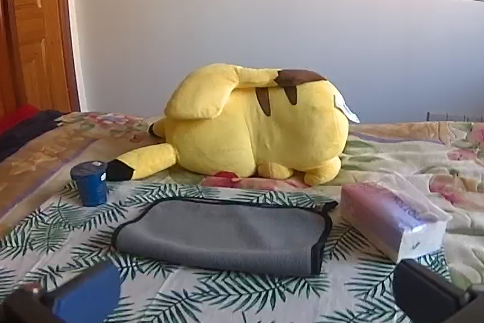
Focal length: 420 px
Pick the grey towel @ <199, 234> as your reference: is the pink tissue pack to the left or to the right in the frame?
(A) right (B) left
(A)
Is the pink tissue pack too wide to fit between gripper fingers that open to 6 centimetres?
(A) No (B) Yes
(B)
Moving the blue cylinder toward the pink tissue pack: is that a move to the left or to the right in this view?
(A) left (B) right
(B)
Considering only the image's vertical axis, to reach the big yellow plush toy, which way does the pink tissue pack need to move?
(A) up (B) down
(A)
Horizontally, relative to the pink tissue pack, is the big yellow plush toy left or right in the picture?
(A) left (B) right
(A)
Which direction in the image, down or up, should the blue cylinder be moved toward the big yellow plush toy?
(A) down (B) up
(B)
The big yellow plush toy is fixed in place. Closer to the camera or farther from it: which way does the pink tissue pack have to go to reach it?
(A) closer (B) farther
(B)
